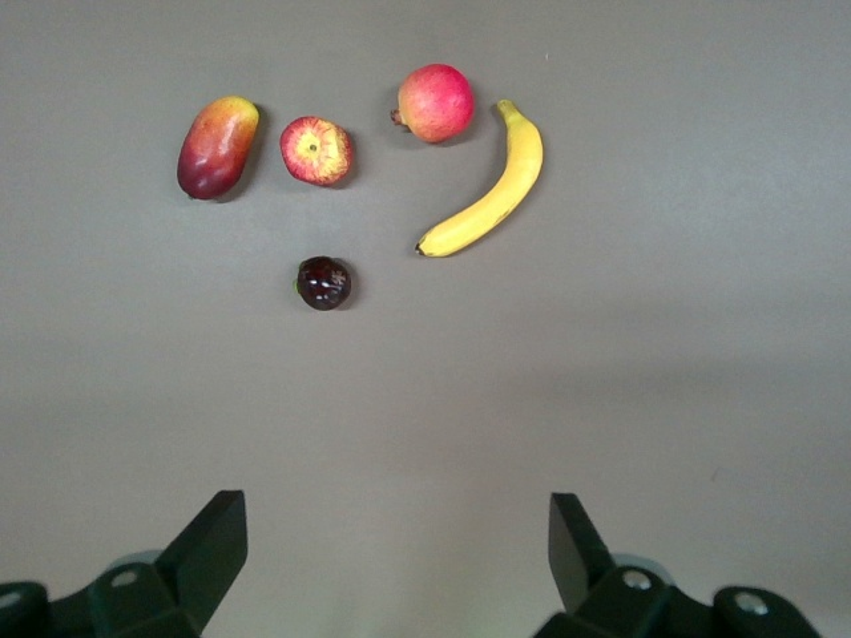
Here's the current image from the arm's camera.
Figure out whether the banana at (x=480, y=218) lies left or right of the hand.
Right.
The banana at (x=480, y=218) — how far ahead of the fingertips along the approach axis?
Approx. 0.407m.
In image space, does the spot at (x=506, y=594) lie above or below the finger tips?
Below.
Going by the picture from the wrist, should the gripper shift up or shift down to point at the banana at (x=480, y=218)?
Up.
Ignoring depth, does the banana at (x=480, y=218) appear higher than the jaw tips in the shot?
Yes.
